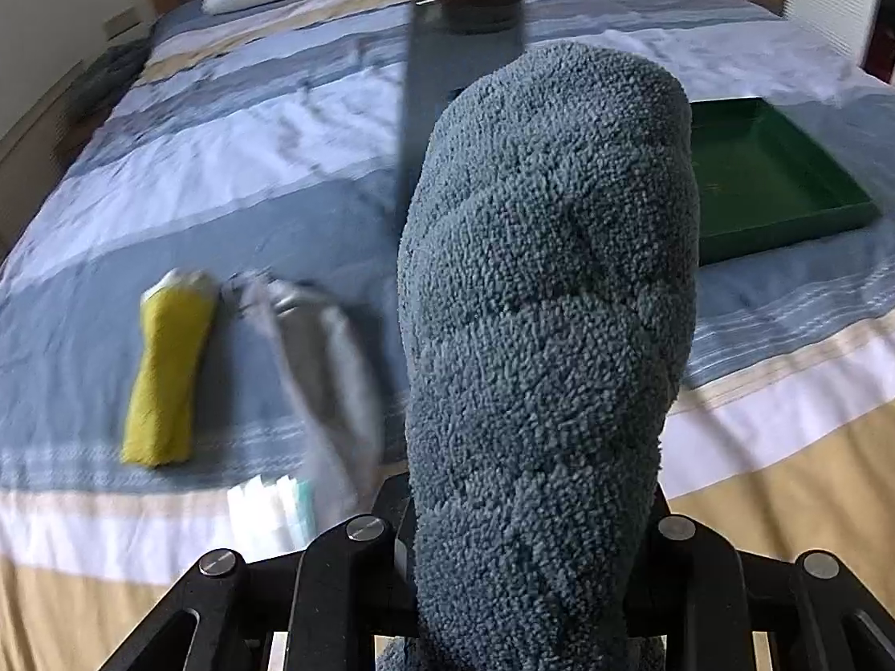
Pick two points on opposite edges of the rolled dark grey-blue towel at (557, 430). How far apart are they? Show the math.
Real size ≈ 4.4 cm
Endpoints: (406, 423), (661, 436)
Apparent size = √((661 - 406)² + (436 - 423)²) = 255 px
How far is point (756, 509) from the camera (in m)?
0.27
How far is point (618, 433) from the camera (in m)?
0.07
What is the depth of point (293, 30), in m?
1.00
